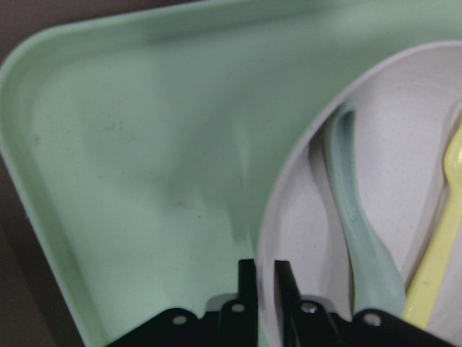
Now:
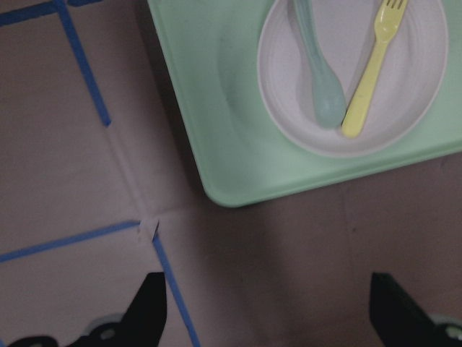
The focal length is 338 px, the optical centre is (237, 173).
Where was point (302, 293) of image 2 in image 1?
out of view
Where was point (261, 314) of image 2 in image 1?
out of view
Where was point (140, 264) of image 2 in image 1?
out of view
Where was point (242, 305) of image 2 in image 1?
out of view
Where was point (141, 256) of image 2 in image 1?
out of view
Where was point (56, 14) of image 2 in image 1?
out of view
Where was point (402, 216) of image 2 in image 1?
out of view
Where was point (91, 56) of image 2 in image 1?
out of view
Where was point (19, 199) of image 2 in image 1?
out of view
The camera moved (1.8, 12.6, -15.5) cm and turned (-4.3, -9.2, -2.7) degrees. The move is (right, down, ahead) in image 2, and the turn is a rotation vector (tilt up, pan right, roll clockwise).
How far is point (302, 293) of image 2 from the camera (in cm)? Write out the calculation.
Match in image 1: out of view, so can't triangulate
Estimated depth ~ 45.0 cm
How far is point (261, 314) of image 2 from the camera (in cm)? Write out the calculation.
Match in image 1: out of view, so can't triangulate
Estimated depth ~ 45.2 cm
